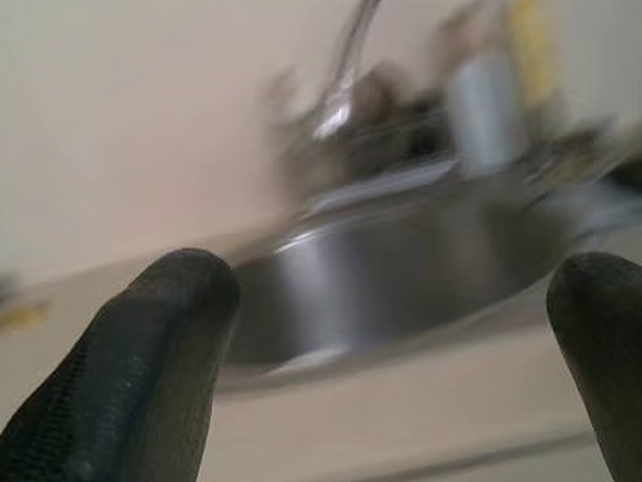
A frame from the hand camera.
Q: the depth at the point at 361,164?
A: 27.7in.
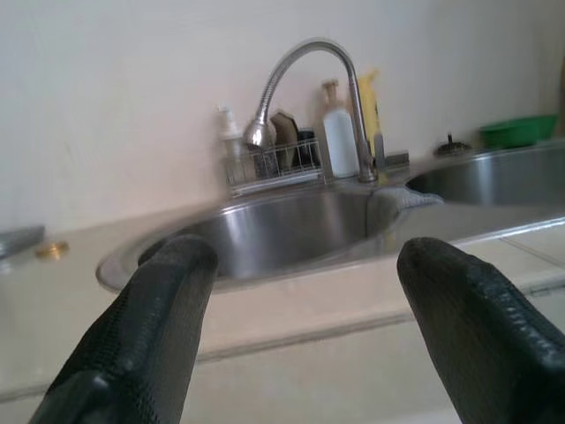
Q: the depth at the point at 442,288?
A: 3.1in.
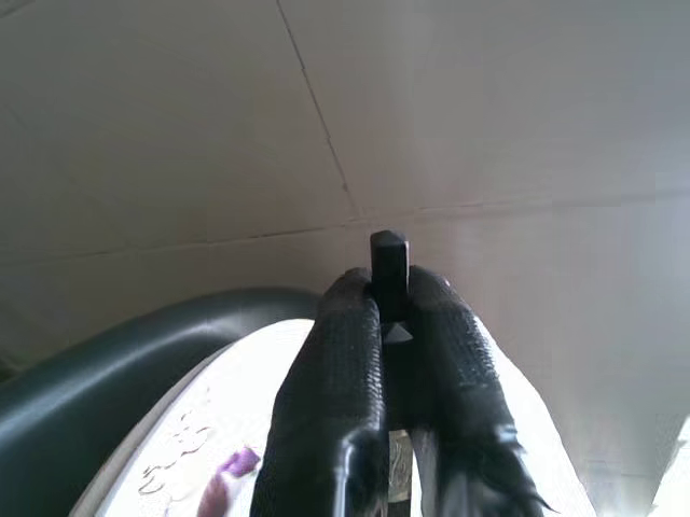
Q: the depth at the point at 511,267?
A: 13.2in.
